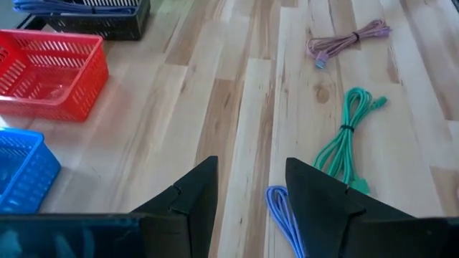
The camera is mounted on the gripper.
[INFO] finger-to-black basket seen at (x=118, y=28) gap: 359 millimetres
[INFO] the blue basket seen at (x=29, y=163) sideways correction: 201 millimetres left
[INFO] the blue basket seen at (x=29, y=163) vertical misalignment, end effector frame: 48 millimetres down
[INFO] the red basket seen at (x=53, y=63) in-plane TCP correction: 273 millimetres left; 34 millimetres up
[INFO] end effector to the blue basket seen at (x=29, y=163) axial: 97 millimetres
